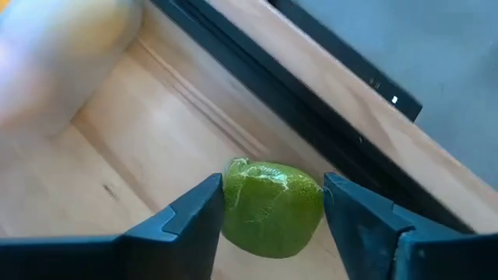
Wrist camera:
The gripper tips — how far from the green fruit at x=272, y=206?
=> approx. 15 millimetres
